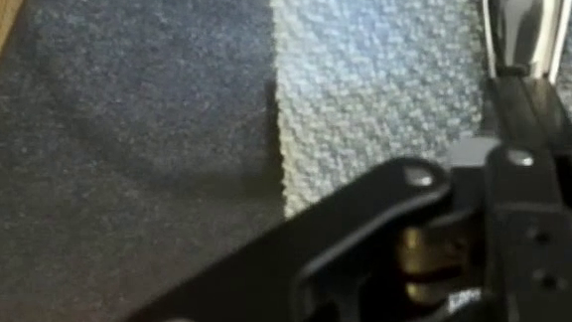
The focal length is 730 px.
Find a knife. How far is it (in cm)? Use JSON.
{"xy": [527, 13], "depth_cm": 17.3}
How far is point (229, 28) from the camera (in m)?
0.185
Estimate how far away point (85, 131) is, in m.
0.191
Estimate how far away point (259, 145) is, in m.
0.189
